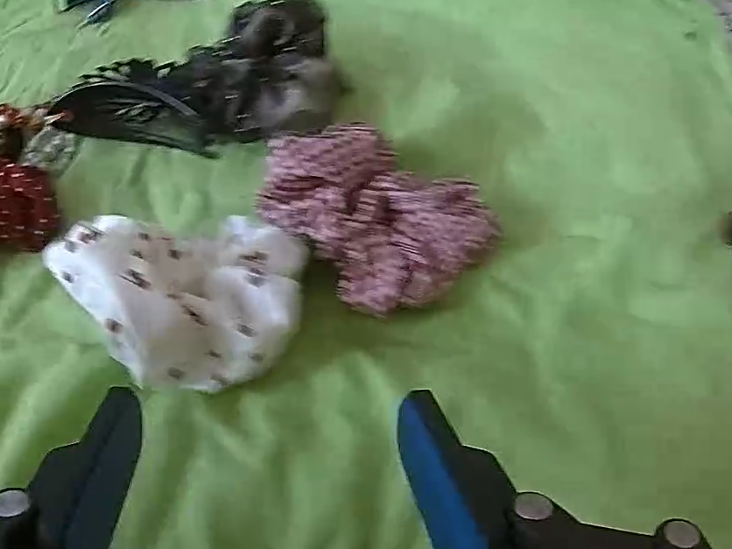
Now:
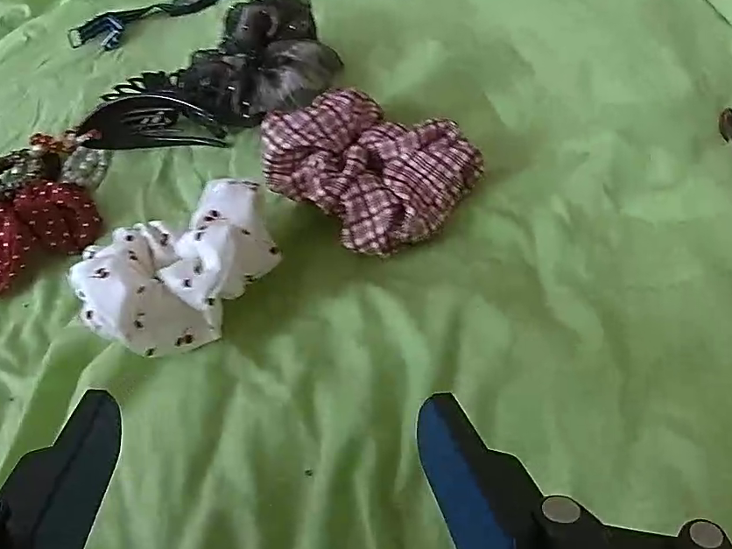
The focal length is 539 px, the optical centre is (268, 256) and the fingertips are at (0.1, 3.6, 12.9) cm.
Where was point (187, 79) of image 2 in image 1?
[181, 75]
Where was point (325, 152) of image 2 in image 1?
[336, 189]
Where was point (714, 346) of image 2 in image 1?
[698, 466]
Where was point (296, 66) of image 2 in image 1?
[303, 83]
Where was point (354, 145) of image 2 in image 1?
[366, 188]
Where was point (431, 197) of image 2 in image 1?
[439, 262]
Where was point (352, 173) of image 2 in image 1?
[361, 219]
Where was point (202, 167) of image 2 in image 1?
[179, 175]
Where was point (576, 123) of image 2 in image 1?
[588, 204]
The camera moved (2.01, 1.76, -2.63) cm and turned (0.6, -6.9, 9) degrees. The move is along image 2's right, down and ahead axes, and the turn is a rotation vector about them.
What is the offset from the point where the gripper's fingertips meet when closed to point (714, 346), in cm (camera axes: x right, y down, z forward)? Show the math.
In image 1: (698, 466)
Lens distortion: too large to triangulate
Depth by eye ≈ 14.4 cm
Right of the camera ≈ 16.2 cm
Down from the camera ≈ 3.3 cm
From the fingertips = (right, down, depth) − fingertips = (16.2, 3.3, 14.4) − (0.1, 3.6, 12.9) = (16.1, -0.3, 1.5) cm
Would the fingertips close on that exact spot? no
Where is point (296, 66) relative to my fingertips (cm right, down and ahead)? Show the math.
In image 1: (303, 83)
Lens distortion: small
Without the rotation = (303, 83) rotated by (-0.6, 6.9, -9) degrees = (341, 79)
Shift in x = 341 − 296 = 45 px
Pixels from centre = 341 − 268 = 73 px
Depth = (focal length × move right − pixels from centre × move ahead) / shift = (539 × 2.01 − 73 × (-2.63)) / 45 = (1083.39 − (-191.99)) / 45 = 1275.38 / 45 = 28.3 cm
Right of the camera ≈ 1.5 cm
Down from the camera ≈ -10.5 cm
From the fingertips = (right, down, depth) − fingertips = (1.5, -10.5, 28.3) − (0.1, 3.6, 12.9) = (1.4, -14.1, 15.4) cm
Would the fingertips close on that exact spot? no
